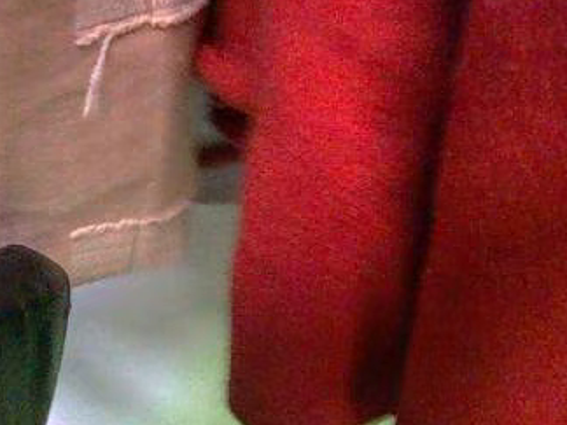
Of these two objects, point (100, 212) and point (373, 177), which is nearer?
point (373, 177)

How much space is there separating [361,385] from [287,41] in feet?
0.135

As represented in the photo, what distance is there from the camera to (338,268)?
0.260 ft

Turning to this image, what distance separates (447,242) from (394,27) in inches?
0.90

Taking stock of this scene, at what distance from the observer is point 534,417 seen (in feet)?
0.222

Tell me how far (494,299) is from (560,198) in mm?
11

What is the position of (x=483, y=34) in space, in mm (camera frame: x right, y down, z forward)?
(19, -17, 69)

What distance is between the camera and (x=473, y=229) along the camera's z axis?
70 mm

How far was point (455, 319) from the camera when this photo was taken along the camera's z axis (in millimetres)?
71

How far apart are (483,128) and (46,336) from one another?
0.183 feet

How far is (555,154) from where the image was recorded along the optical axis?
0.214ft

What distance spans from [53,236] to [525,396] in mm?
75

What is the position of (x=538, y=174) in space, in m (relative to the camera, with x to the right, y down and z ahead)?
(0.023, -0.003, 0.066)

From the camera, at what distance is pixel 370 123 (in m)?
0.077

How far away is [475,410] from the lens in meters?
0.070

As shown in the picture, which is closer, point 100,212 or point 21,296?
point 21,296

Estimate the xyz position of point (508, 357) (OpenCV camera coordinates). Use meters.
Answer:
(0.021, 0.014, 0.068)

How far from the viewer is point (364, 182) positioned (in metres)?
0.077

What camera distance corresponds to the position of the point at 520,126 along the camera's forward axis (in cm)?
6.7

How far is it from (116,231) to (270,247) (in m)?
0.056
